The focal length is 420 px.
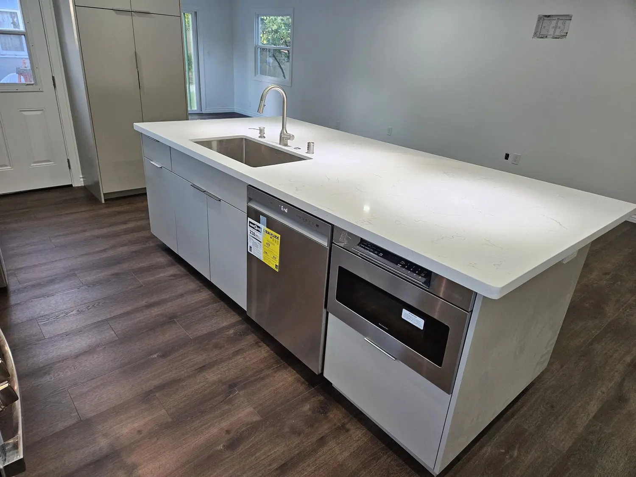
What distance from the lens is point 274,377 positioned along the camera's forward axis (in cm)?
197

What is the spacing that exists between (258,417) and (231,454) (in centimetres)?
20

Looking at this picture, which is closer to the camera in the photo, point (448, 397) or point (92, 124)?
point (448, 397)

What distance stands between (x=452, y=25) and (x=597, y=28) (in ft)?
5.09

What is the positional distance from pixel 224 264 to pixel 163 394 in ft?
2.48

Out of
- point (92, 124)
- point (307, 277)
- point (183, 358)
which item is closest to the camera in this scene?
point (307, 277)

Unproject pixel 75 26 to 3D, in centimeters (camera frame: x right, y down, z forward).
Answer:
(-197, -172, 338)

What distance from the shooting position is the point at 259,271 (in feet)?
6.71

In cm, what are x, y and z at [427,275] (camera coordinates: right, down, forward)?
(33, 11, 126)

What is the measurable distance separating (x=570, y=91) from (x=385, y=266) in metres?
4.00

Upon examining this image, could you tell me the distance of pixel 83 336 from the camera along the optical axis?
7.13 ft

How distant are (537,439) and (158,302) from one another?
6.79 ft

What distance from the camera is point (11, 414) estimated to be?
26.9 inches

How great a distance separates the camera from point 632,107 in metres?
3.93

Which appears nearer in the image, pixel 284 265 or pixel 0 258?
pixel 284 265

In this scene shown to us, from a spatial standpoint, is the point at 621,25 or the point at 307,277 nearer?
the point at 307,277

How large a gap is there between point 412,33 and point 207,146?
4.02m

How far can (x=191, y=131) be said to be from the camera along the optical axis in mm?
2602

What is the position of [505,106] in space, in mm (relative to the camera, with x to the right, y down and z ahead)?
(2109, -1486, 4688)

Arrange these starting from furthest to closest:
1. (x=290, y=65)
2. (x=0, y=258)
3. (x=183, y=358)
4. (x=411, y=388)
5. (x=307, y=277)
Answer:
1. (x=290, y=65)
2. (x=0, y=258)
3. (x=183, y=358)
4. (x=307, y=277)
5. (x=411, y=388)

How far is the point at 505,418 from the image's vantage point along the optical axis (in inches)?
72.2

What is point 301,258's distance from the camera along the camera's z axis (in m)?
1.73

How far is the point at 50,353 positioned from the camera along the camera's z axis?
2037 millimetres
